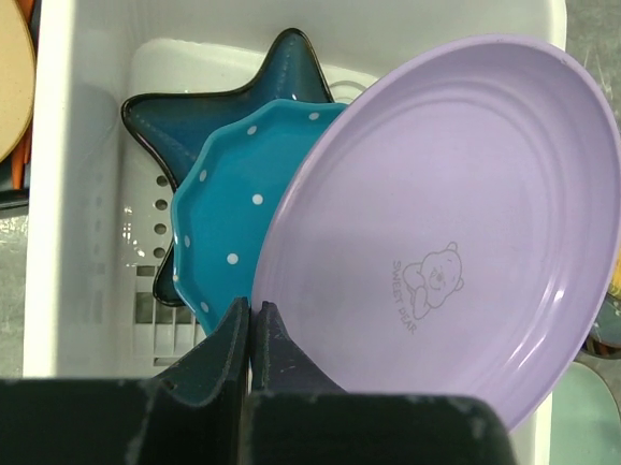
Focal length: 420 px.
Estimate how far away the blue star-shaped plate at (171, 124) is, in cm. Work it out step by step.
Actual size ~ 14.3 cm
Edges: (145, 148), (314, 52)
Apparent size = sqrt((314 - 145)**2 + (148 - 52)**2) = 194 px
Distance from the camera = focal length * actual size / apparent size = 420 * 14.3 / 194 = 31.0 cm
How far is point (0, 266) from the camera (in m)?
0.310
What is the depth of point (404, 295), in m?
0.192
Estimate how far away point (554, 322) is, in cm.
22.3
